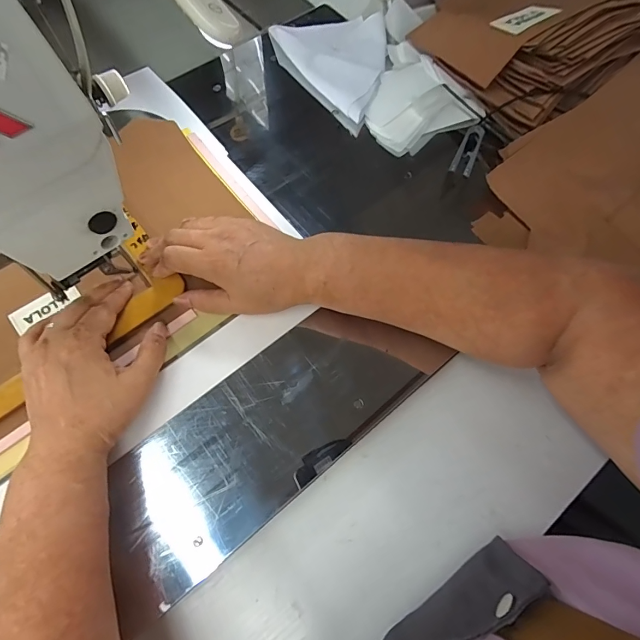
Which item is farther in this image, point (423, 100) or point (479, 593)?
point (423, 100)

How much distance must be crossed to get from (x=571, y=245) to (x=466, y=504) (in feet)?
0.88

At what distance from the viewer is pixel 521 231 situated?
396 millimetres

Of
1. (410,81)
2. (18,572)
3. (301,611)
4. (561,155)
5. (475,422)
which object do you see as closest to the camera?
(18,572)

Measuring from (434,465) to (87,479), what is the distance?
0.27m

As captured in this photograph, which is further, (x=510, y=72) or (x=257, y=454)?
(x=510, y=72)

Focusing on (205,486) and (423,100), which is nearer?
(205,486)

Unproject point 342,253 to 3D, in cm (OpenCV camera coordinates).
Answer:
(1.8, -5.4, 31.8)

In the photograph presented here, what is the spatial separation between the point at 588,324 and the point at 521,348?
45 mm

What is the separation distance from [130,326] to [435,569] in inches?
12.74

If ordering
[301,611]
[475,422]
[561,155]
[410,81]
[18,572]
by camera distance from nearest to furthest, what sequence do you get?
[18,572]
[301,611]
[475,422]
[561,155]
[410,81]

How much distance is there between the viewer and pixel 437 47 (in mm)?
462

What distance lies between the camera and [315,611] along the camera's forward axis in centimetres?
29.4

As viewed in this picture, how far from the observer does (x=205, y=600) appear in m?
0.30

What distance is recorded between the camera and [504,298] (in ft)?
0.90

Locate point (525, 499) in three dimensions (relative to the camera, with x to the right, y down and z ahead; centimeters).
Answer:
(16.9, 14.8, 32.3)

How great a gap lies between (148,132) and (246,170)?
0.11 meters

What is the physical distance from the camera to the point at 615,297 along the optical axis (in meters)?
0.25

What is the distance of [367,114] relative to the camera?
0.45 metres

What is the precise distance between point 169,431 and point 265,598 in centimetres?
14.8

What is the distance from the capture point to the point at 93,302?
33.0cm

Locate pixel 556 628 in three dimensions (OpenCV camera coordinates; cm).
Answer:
(11.9, 15.5, 19.7)

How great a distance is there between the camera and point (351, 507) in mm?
324
